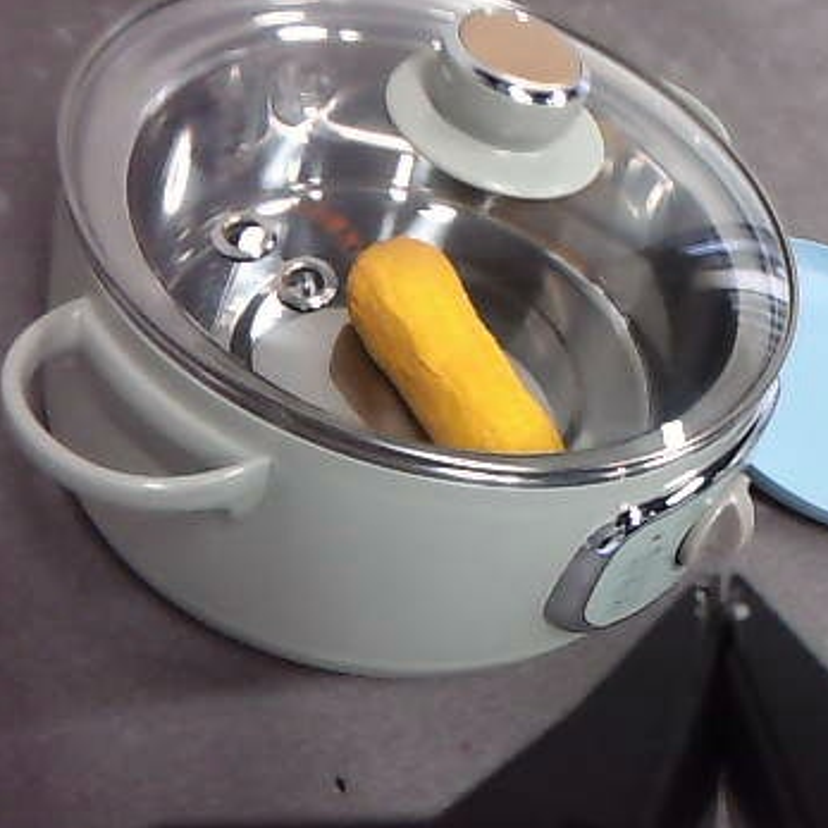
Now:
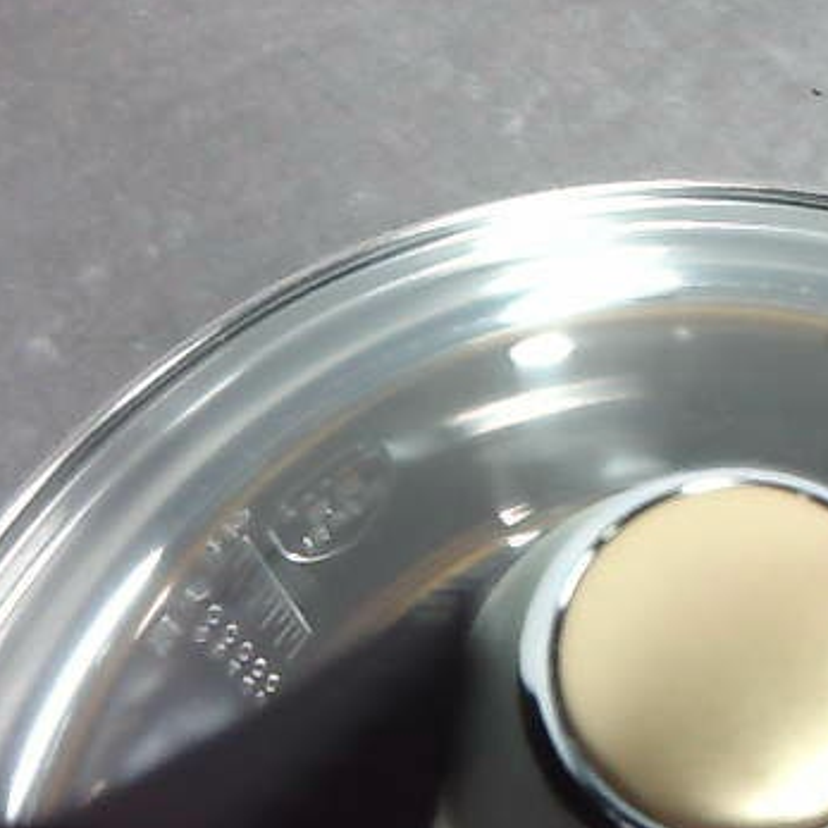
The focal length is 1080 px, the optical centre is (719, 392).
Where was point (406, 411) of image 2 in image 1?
[360, 46]
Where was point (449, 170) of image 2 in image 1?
hidden
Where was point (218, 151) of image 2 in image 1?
out of view
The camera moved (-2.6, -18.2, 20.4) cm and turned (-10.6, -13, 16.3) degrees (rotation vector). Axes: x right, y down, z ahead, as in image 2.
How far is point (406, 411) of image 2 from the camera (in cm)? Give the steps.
Same point in image 1: (360, 46)
Lens distortion: small
Corrected for the turn = (360, 46) rotated by (10.6, 13, -16.3) degrees = (489, -75)
Shift in y = -75 - 411 = -486 px
Pixels from centre = -75 - 392 = -467 px
Depth = (focal length * move down - pixels from centre * move ahead) / shift = (1080 * (-18.2) - (-467) * 20.4) / (-486) = (-19656 - (-9526.8)) / (-486) = -10129.2 / (-486) = 20.8 cm
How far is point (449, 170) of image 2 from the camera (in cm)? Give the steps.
Same point in image 1: hidden, so can't triangulate
Estimated depth: about 41.4 cm
